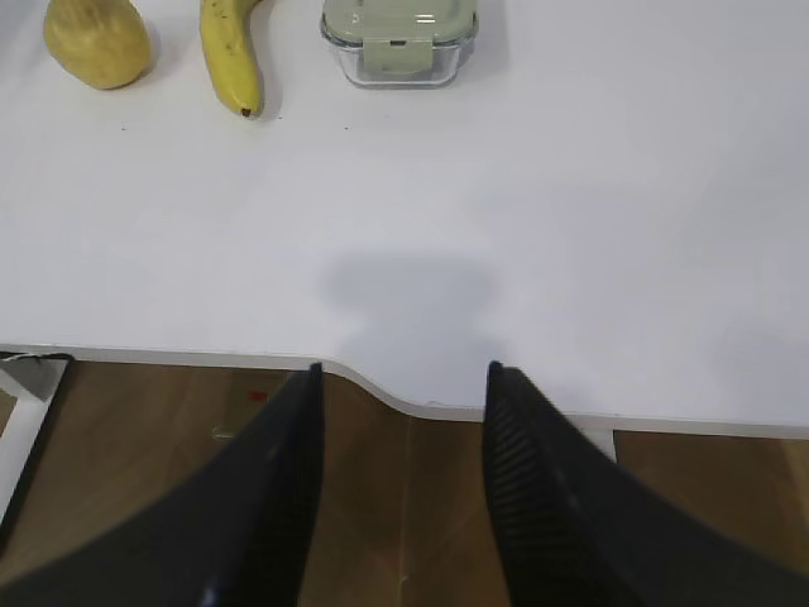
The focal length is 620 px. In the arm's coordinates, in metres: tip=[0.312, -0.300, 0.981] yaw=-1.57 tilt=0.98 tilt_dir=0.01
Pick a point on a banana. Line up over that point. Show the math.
Banana: at (231, 57)
Where the gripper would land: (399, 557)
Gap right in the picture ≈ -0.112 m
Gap up in the picture ≈ 0.318 m
Picture right, in the arm's axes = (cos(yaw), sin(yaw)) = (cos(-1.57), sin(-1.57)) = (0.001, -1.000)
Picture up, in the arm's axes = (-sin(yaw), cos(yaw)) = (1.000, 0.001)
Move = gap right × picture right + gap up × picture up = -0.112 × (0.001, -1.000) + 0.318 × (1.000, 0.001) = (0.318, 0.112) m
Target = tip + move = (0.312, -0.300) + (0.318, 0.112) = (0.630, -0.188) m
Length of the move = √(0.318² + 0.112²) = 0.337 m
Lined up before moving (within 0.02 m)? 0.337 ≥ 0.02, so no
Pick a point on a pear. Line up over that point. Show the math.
Pear: at (95, 42)
Where the gripper would land: (399, 557)
Gap right in the picture ≈ -0.204 m
Gap up in the picture ≈ 0.324 m
Picture right, in the arm's axes = (cos(yaw), sin(yaw)) = (cos(-1.57), sin(-1.57)) = (0.001, -1.000)
Picture up, in the arm's axes = (-sin(yaw), cos(yaw)) = (1.000, 0.001)
Move = gap right × picture right + gap up × picture up = -0.204 × (0.001, -1.000) + 0.324 × (1.000, 0.001) = (0.324, 0.204) m
Target = tip + move = (0.312, -0.300) + (0.324, 0.204) = (0.636, -0.096) m
Length of the move = √(0.324² + 0.204²) = 0.383 m
Lined up before moving (within 0.02 m)? 0.383 ≥ 0.02, so no
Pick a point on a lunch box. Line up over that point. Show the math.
Lunch box: at (397, 39)
Where the gripper would land: (399, 557)
Gap right in the picture ≈ 0.002 m
Gap up in the picture ≈ 0.304 m
Picture right, in the arm's axes = (cos(yaw), sin(yaw)) = (cos(-1.57), sin(-1.57)) = (0.001, -1.000)
Picture up, in the arm's axes = (-sin(yaw), cos(yaw)) = (1.000, 0.001)
Move = gap right × picture right + gap up × picture up = 0.002 × (0.001, -1.000) + 0.304 × (1.000, 0.001) = (0.304, -0.002) m
Target = tip + move = (0.312, -0.300) + (0.304, -0.002) = (0.616, -0.302) m
Length of the move = √(0.304² + (-0.002)²) = 0.304 m
Lined up before moving (within 0.02 m)? 0.304 ≥ 0.02, so no
